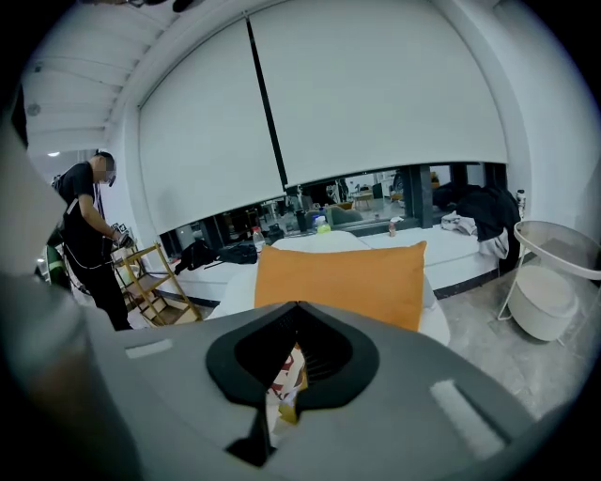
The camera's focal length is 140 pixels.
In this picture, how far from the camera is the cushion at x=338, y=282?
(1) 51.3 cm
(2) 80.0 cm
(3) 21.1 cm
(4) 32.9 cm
(4) 32.9 cm
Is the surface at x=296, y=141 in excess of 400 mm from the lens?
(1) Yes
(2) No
(1) Yes
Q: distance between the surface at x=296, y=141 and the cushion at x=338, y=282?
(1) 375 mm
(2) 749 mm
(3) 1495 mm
(2) 749 mm
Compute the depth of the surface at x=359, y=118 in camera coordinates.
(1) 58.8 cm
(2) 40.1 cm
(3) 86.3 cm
(1) 58.8 cm
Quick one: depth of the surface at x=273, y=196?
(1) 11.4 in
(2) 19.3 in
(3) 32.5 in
(3) 32.5 in
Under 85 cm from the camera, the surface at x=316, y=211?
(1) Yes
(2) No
(2) No
